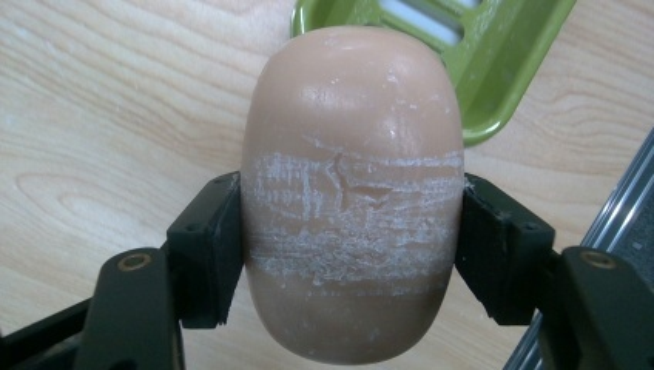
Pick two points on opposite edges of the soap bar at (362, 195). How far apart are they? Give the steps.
True size ~ 5.0 cm
Edges: (242, 195), (461, 195)
Size in pixels = 461 - 242 = 219 px
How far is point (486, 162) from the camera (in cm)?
16.8
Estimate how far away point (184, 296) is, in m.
0.066
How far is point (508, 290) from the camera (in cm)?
6.9
